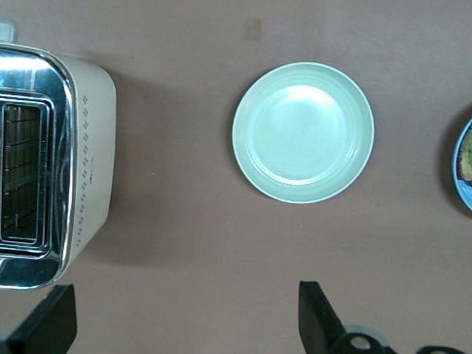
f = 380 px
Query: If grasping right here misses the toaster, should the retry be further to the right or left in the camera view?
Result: left
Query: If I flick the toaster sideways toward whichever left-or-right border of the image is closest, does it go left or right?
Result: left
